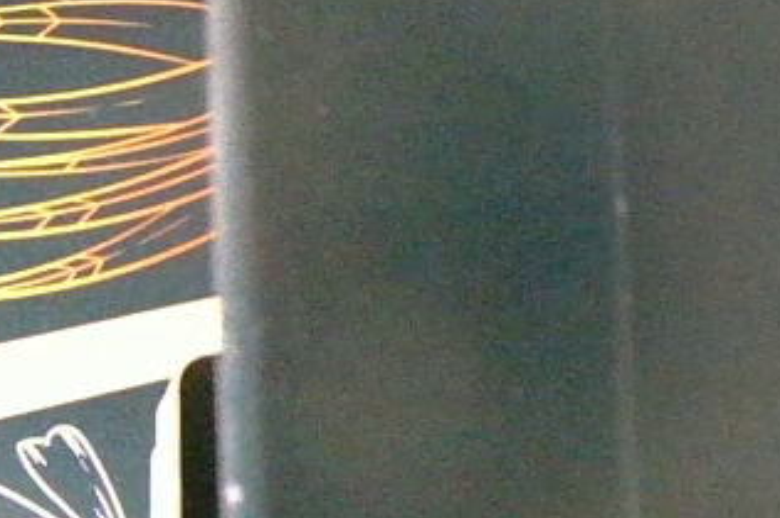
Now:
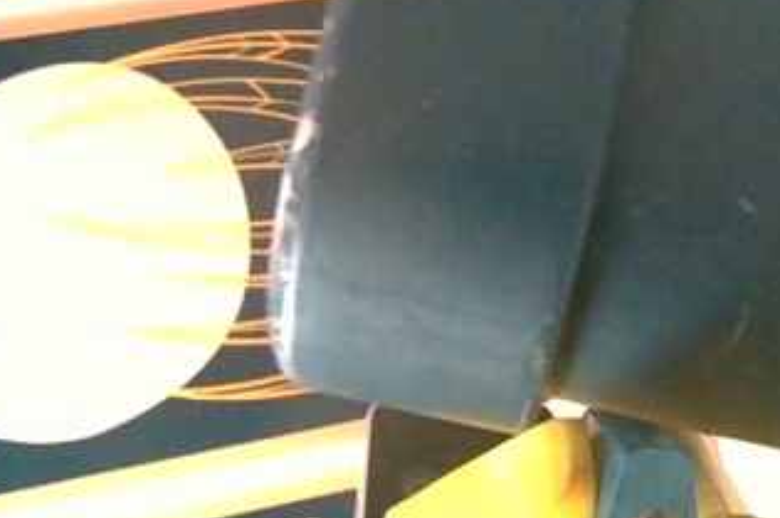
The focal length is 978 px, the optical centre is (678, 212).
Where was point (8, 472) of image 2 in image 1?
out of view
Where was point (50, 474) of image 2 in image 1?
out of view
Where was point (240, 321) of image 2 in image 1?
out of view
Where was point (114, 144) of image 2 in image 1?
out of view
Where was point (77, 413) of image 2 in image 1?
out of view
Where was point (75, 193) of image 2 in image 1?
out of view
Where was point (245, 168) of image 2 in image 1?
out of view
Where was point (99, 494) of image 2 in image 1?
out of view
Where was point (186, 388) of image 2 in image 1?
out of view
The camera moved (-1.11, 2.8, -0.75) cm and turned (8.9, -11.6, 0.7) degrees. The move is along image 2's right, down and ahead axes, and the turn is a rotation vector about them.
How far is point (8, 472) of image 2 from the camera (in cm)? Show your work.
Same point in image 1: out of view, so can't triangulate
Depth by eye ≈ 60.7 cm
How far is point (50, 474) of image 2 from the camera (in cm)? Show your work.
Same point in image 1: out of view, so can't triangulate
Depth by eye ≈ 61.0 cm
